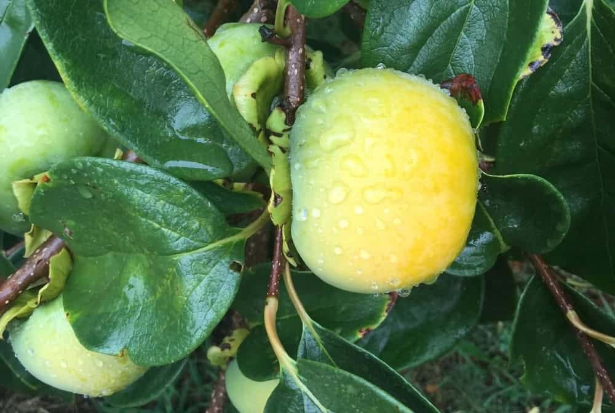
To grasp the unripe persimmon near x=380, y=181, the gripper must open about 6 cm.
The 3D distance between the leaf near x=141, y=257 and the small green fruit near x=68, y=356 comes to 5 cm.
The real width of the leaf near x=141, y=257 is roughly 6 cm.
